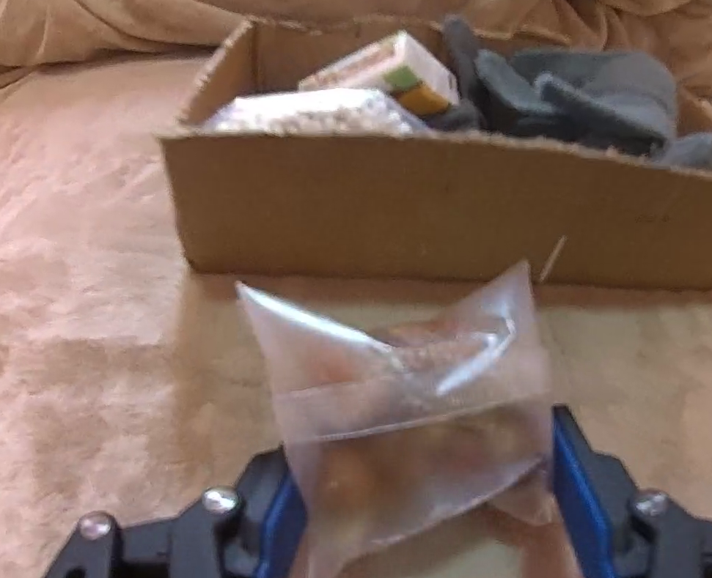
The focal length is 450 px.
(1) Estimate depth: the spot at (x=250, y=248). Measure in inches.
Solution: 6 inches
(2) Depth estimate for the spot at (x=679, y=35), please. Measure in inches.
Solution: 14 inches
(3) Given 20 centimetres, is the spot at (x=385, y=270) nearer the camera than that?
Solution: Yes
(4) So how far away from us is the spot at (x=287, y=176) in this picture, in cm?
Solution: 14 centimetres
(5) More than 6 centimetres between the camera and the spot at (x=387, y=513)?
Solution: Yes
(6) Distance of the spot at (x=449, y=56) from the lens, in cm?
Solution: 21 centimetres
